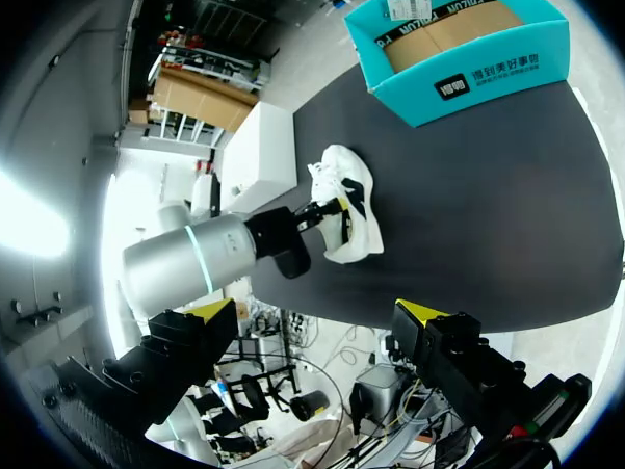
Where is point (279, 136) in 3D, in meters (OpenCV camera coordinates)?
(-0.112, -0.323, 0.674)

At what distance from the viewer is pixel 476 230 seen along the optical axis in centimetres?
29.7

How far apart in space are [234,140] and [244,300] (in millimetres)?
2553

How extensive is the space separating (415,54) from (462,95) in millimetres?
204

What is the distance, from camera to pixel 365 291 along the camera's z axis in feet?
1.574

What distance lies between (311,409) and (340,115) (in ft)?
6.662

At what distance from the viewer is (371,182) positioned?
46.6cm

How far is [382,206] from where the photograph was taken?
453 mm

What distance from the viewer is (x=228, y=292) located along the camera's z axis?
3.576m

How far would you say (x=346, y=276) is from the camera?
52.6 centimetres

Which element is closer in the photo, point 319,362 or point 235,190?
point 235,190

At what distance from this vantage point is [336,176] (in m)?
0.462

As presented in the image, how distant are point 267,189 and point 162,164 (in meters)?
4.982

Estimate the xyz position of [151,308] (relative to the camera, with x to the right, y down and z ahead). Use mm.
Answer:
(-199, 93, 207)

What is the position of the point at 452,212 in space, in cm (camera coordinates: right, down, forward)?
(24.8, -3.6, 33.2)

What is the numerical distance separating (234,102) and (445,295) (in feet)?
12.271

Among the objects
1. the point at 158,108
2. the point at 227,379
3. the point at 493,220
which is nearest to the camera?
the point at 493,220

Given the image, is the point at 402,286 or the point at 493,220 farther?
the point at 402,286

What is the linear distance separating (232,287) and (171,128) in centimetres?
401.3

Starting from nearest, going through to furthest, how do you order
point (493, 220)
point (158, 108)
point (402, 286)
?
1. point (493, 220)
2. point (402, 286)
3. point (158, 108)

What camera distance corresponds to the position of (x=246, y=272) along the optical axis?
0.969 ft

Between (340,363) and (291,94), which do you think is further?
(291,94)

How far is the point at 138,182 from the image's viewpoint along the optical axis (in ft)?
12.027
